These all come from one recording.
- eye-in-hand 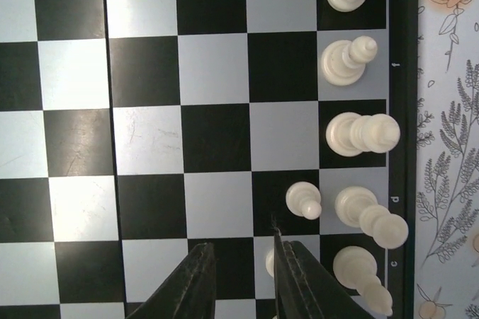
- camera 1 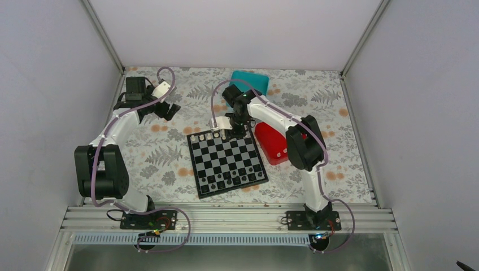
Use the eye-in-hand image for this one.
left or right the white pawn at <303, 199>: right
